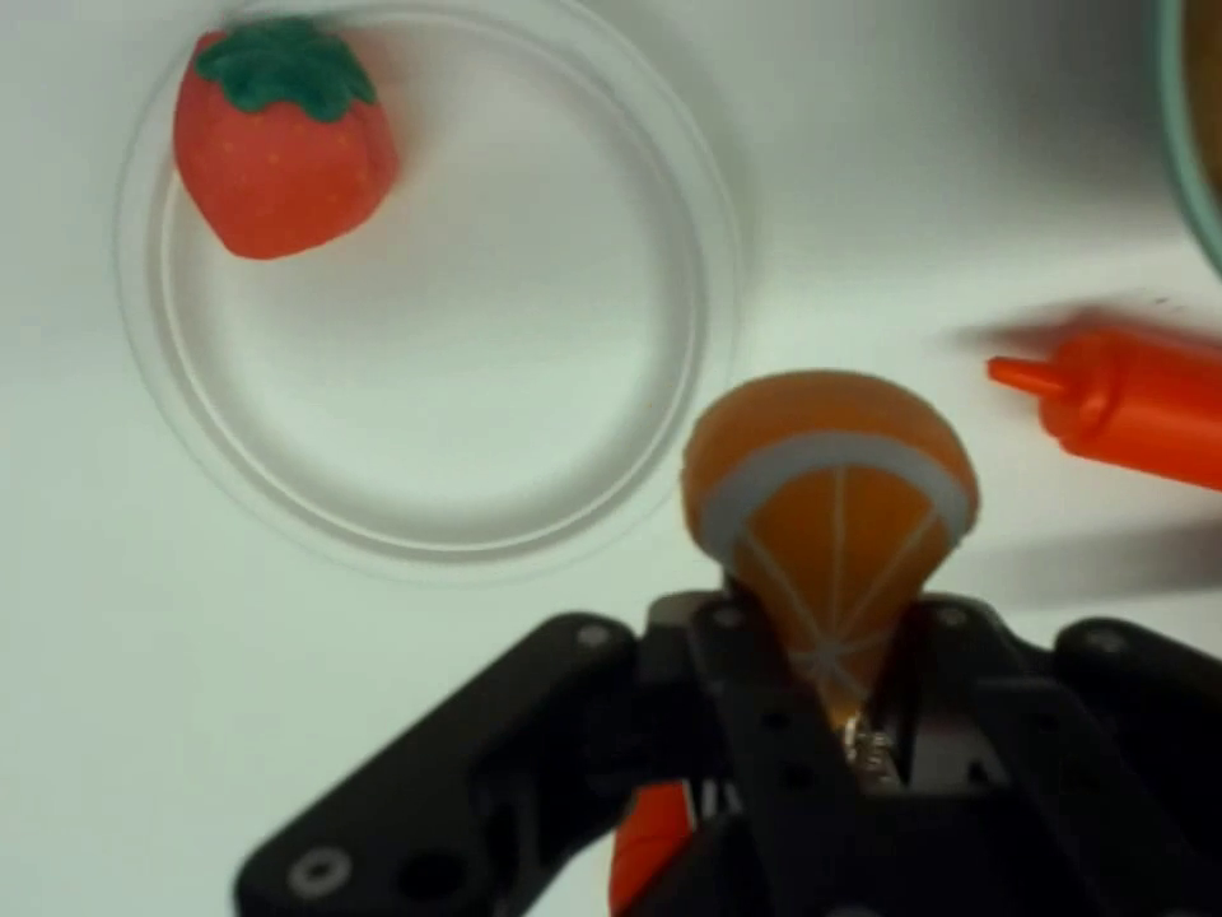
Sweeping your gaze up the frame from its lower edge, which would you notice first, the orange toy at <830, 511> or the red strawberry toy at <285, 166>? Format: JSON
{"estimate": "the orange toy"}
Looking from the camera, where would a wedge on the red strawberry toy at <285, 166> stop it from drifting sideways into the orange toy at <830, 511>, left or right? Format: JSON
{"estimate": "right"}
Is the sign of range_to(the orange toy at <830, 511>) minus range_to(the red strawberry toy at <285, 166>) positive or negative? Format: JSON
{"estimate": "negative"}
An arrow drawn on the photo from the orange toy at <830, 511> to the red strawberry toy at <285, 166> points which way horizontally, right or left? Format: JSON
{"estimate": "left"}
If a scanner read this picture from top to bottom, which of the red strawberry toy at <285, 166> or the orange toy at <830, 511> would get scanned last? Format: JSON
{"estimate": "the orange toy"}
